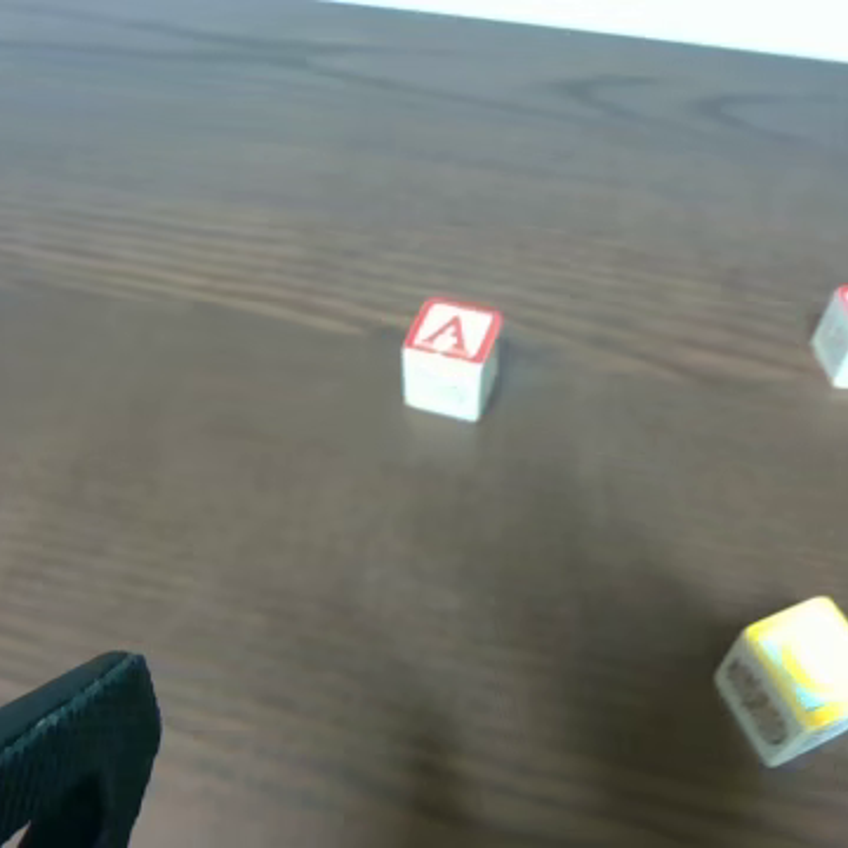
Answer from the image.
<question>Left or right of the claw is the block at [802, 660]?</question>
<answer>right</answer>
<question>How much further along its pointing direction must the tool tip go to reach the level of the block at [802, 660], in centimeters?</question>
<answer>8.3</answer>
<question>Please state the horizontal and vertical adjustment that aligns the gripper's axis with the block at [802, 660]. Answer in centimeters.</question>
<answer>8.1 to the right, 7.2 down</answer>
